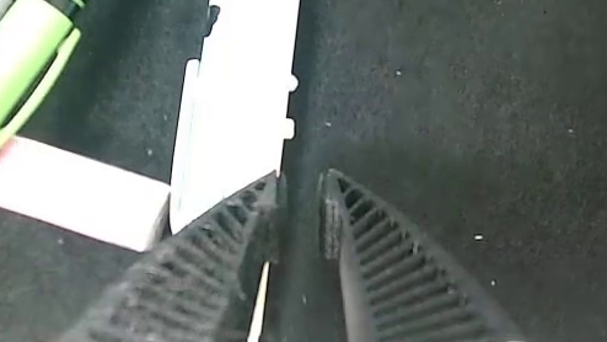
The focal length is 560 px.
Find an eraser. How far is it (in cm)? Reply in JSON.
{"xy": [55, 194], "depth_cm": 12.5}
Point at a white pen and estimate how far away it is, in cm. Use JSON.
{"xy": [250, 33], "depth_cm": 14.0}
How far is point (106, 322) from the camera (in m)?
0.086
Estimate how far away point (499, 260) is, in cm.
14.3
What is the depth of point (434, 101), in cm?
14.7
